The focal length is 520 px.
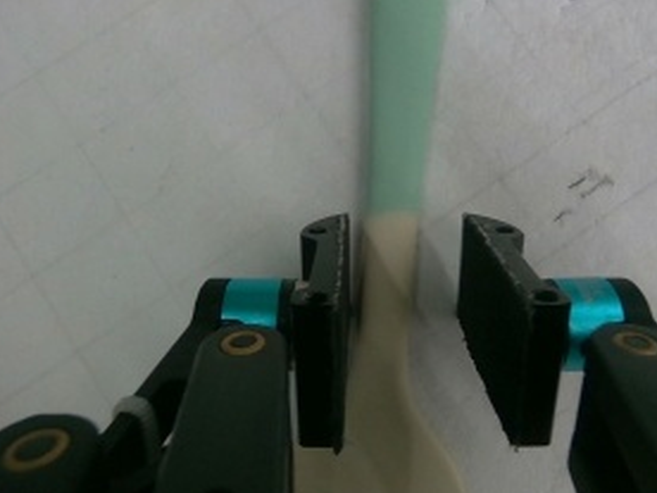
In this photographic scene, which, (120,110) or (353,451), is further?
(120,110)

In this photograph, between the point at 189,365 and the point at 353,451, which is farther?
the point at 353,451

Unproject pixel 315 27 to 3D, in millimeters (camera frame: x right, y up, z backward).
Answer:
(-3, 50, -118)

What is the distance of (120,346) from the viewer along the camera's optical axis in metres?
0.11

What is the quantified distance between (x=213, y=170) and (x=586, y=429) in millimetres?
88

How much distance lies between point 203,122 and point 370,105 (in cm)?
3.8

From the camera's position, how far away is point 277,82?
0.12 meters

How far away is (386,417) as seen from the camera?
0.335 ft

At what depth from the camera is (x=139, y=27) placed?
0.12m

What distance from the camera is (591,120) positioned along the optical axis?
0.366ft

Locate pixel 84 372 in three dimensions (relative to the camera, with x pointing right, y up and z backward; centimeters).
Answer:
(-5.2, -2.7, -11.4)

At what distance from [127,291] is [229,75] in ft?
0.17

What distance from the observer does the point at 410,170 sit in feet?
0.37

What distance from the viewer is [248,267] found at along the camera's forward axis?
11.3cm

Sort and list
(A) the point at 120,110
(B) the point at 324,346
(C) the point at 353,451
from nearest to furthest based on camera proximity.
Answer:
(B) the point at 324,346
(C) the point at 353,451
(A) the point at 120,110

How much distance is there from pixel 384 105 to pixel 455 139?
0.02 m

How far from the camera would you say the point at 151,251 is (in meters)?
0.12

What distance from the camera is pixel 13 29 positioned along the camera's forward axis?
12.3 cm

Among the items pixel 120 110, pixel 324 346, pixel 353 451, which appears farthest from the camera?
pixel 120 110

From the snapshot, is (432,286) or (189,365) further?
(432,286)

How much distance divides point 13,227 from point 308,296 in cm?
8.3

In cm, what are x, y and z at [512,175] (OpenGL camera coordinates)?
(4.1, 1.6, -11.2)

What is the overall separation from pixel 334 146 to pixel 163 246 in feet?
0.14
